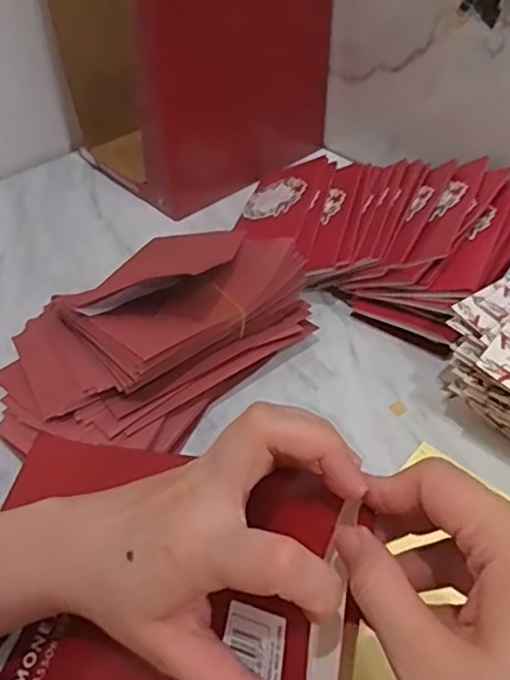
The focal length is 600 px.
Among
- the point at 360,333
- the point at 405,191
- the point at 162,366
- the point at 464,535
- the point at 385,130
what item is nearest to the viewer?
the point at 464,535

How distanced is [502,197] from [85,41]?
1.596 feet

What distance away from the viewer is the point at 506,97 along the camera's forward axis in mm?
528

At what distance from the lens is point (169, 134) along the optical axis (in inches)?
23.61

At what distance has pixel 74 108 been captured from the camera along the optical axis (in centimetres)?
70.3

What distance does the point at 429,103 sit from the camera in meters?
0.59

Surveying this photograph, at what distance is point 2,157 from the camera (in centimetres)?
70.2

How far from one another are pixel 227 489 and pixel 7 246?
43.7 cm

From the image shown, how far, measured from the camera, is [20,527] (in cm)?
30.2

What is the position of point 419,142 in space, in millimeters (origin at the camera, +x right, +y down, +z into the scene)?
(171, -206, 614)

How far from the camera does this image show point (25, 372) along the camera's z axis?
0.43 meters

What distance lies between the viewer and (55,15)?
24.44 inches

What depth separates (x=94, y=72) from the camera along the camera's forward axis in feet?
2.26

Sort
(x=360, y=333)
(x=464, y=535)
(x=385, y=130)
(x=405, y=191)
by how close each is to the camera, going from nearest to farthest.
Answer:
(x=464, y=535), (x=360, y=333), (x=405, y=191), (x=385, y=130)

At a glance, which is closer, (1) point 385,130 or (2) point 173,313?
(2) point 173,313

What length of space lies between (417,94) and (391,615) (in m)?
0.53

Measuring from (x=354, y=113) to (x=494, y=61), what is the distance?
6.89 inches

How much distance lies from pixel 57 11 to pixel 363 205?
1.304 ft

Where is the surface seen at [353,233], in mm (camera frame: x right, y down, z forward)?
(87, -95, 528)

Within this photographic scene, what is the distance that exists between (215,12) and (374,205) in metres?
0.23

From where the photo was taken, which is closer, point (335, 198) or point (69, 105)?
point (335, 198)

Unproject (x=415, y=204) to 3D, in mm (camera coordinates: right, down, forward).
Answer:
(147, -124, 544)

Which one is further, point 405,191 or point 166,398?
point 405,191
